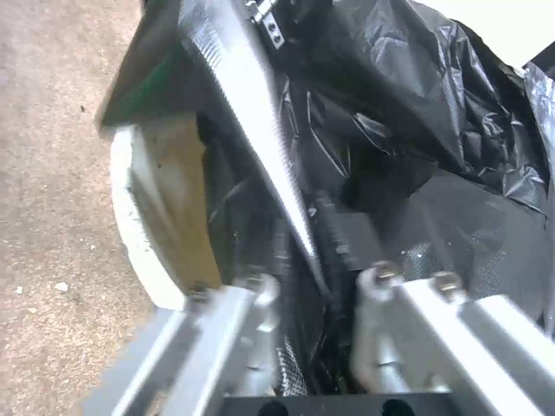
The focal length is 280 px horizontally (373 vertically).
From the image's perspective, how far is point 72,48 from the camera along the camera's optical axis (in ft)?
1.88

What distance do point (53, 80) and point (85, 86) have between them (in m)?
0.05

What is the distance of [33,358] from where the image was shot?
359mm

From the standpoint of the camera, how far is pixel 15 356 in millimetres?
349

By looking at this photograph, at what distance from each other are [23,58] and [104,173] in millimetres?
213

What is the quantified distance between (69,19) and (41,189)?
32.9 cm

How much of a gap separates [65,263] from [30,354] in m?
0.10

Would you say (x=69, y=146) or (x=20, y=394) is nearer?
(x=20, y=394)

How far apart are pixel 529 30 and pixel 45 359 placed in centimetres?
70.0

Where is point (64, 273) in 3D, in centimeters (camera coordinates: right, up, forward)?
(-31.8, -7.2, 41.4)

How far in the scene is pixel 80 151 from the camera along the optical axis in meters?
0.50

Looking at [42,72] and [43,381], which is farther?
[42,72]

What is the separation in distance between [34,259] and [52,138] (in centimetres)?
17.0

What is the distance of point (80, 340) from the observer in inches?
15.63

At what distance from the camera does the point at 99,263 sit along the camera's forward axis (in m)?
0.45

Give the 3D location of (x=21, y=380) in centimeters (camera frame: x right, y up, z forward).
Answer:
(-31.8, -16.0, 34.5)

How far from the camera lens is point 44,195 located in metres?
0.44

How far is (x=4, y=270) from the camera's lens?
374 mm

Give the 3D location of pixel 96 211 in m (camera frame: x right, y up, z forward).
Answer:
(-0.311, -0.003, 0.477)

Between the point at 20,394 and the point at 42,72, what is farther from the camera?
the point at 42,72

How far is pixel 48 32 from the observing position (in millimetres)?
554
